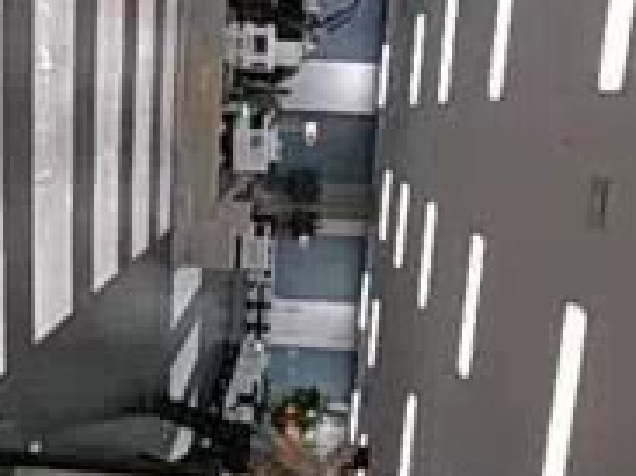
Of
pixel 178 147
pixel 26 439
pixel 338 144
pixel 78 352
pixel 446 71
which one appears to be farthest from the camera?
pixel 338 144

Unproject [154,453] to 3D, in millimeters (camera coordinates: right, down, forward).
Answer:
(-1441, 1903, 6472)

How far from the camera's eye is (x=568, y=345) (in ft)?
14.226

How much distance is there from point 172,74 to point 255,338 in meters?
7.288

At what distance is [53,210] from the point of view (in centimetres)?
332.8

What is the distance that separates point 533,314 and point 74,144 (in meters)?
3.142

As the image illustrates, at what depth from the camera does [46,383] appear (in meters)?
3.404

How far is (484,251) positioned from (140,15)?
3358 millimetres

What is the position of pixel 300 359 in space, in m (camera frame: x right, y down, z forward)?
(-0.321, 2.080, 12.874)

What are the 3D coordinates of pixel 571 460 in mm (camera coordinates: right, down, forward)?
(1364, 1213, 4228)

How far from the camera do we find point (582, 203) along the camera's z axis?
4.423m

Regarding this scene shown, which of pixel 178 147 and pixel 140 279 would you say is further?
pixel 178 147

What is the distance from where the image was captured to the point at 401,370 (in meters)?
9.763

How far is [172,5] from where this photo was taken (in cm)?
592.8

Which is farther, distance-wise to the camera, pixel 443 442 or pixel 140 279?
pixel 443 442

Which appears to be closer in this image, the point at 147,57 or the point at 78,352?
the point at 78,352

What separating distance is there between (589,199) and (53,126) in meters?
2.853

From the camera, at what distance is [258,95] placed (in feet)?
32.468

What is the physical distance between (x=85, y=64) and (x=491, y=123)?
382.5 cm

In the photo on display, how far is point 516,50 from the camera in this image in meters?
5.988

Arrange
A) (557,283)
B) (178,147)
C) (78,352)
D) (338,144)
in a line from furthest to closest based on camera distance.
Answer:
(338,144)
(178,147)
(557,283)
(78,352)

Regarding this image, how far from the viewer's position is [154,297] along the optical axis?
19.492ft

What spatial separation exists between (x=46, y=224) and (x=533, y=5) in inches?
155.09
